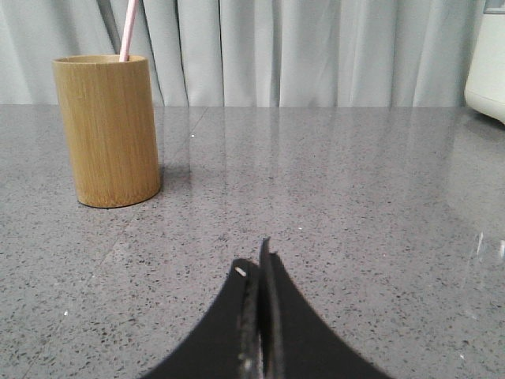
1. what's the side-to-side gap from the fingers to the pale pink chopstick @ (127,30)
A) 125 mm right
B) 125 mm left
B) 125 mm left
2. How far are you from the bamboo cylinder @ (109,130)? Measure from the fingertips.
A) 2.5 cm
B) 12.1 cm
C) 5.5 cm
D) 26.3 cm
D) 26.3 cm
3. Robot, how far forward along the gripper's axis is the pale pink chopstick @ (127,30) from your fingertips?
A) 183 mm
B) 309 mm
B) 309 mm
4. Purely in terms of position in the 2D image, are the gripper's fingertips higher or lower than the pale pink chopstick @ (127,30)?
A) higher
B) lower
B) lower
